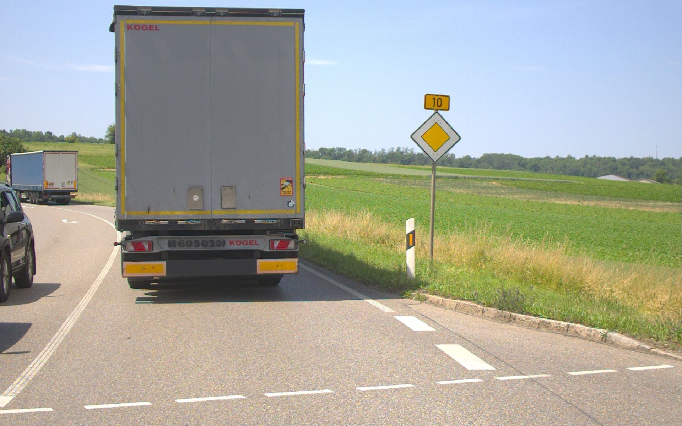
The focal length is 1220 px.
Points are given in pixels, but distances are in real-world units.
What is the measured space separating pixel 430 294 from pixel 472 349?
4.61 metres

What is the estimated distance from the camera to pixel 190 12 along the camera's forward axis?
15744 mm

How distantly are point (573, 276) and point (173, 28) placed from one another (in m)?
7.94

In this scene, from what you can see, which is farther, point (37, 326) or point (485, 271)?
point (485, 271)

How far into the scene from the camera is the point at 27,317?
15.0m

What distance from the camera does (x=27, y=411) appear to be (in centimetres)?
867

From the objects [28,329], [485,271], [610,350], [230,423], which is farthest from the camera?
[485,271]

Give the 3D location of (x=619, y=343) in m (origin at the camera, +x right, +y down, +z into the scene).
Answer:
(2.77, 1.32, 11.99)

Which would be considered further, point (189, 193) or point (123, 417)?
point (189, 193)

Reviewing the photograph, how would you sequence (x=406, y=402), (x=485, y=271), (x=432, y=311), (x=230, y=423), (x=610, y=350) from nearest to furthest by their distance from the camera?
(x=230, y=423) → (x=406, y=402) → (x=610, y=350) → (x=432, y=311) → (x=485, y=271)

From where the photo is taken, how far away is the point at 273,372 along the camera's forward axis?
415 inches

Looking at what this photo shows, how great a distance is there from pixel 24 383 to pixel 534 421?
13.6 feet

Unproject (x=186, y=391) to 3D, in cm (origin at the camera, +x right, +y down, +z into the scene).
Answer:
(-118, 141, 942)

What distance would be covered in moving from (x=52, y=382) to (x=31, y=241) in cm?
876

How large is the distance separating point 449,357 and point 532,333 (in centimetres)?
227

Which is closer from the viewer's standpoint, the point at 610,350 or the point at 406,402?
the point at 406,402

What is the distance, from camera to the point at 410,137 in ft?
62.6

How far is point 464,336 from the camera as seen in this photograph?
13.0 metres

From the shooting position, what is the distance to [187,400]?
9056 millimetres

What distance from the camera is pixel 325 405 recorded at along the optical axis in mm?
8948

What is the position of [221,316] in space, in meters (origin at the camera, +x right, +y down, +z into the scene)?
(-1.47, 1.34, 15.19)

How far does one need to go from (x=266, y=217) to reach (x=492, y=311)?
3301mm

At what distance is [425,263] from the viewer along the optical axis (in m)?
21.8
